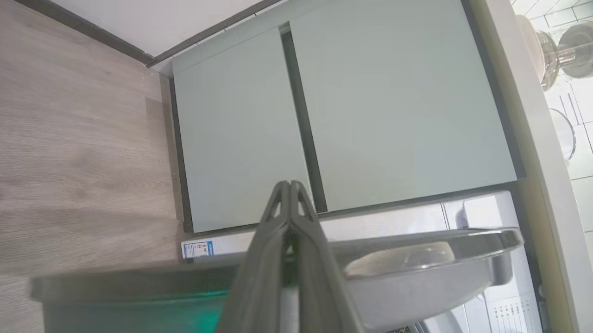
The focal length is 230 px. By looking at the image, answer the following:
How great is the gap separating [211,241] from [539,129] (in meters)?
0.733

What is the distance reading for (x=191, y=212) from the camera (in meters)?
0.656

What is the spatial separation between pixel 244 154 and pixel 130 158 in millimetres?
342

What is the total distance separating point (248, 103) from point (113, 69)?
42.9 centimetres

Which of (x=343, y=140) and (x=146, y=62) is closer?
(x=343, y=140)

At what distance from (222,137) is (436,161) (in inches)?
20.28

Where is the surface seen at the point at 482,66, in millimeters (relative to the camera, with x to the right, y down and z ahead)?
(352, -175, 413)

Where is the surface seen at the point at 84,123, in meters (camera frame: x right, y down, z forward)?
(-0.524, -0.089, 0.552)

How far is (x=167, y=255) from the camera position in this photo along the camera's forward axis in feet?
2.219

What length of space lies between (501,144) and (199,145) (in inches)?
27.39

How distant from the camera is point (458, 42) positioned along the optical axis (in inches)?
16.92

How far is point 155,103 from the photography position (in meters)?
0.767

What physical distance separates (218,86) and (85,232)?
0.480m

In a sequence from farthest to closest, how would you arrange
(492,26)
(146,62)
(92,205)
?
(146,62)
(92,205)
(492,26)

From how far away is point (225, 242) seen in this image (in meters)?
0.600

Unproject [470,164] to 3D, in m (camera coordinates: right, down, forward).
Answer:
(0.328, 0.010, 0.416)

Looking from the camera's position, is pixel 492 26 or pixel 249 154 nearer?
pixel 492 26

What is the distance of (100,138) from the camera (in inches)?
22.90

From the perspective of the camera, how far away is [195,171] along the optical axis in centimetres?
65.4

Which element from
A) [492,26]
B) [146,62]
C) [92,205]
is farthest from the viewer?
[146,62]

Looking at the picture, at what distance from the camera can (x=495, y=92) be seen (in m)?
0.404

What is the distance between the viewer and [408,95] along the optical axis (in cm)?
46.3

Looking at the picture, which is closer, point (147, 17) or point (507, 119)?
point (507, 119)
